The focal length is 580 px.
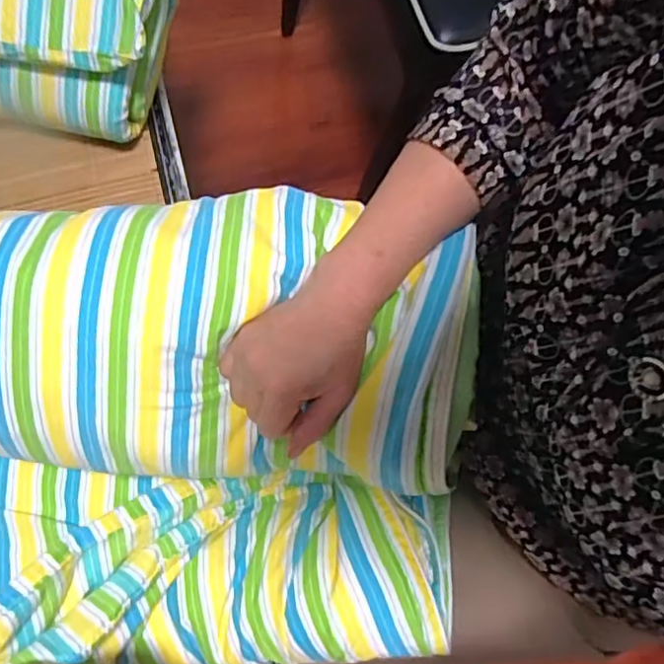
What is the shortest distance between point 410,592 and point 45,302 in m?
0.35

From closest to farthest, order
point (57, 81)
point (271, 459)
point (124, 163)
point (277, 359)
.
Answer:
point (277, 359) < point (271, 459) < point (57, 81) < point (124, 163)

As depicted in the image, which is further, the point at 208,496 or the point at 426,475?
the point at 208,496

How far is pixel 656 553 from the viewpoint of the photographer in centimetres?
27.5

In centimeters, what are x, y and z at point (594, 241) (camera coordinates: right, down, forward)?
(11.4, -3.7, 29.8)

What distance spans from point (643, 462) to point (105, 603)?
378 millimetres

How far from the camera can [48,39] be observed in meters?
0.55

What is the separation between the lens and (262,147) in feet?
4.18

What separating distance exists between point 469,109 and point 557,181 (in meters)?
0.11

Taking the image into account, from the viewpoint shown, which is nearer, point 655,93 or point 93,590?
point 655,93

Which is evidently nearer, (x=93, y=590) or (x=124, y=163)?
(x=93, y=590)

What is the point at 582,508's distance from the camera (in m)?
0.32

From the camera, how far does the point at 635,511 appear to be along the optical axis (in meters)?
0.28

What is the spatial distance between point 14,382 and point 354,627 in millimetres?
319

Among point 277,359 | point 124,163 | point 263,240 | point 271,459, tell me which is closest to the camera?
point 277,359

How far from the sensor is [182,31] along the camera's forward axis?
3.817 ft

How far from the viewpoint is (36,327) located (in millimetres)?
397

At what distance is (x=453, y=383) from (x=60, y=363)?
28.0cm

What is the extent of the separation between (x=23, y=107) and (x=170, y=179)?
0.17 meters

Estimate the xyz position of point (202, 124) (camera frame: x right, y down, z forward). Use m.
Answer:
(-0.270, -0.402, 1.197)

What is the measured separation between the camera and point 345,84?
1.32m

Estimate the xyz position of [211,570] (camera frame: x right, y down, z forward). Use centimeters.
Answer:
(-10.8, 21.3, 48.2)

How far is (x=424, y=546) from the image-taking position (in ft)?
1.57
